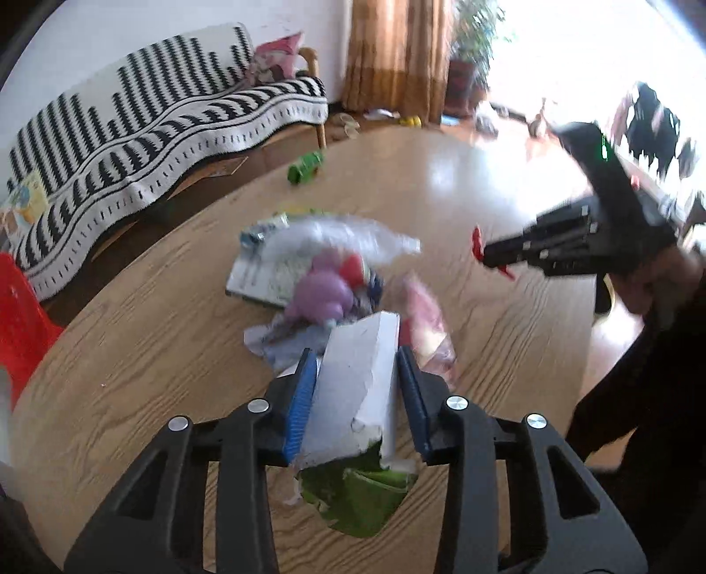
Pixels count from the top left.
Would the surface at <337, 246> be farther from the viewpoint than the surface at <327, 395>?
Yep

Depth check: which is nearer the camera, the surface at <238, 467> or the surface at <237, 72>?
The surface at <238, 467> is nearer.

With the surface at <361, 458> as zero, what's the depth of the surface at <388, 112>? Measure in mm.
by 1866 mm

If I drew a straight line from the surface at <327, 395> to the surface at <361, 458>, how long would it be? Measure in mm.
Somewhere around 30 mm.

What is the depth value of the surface at <322, 205>? Measure in mm.
It's roughly 360 mm from the lens.

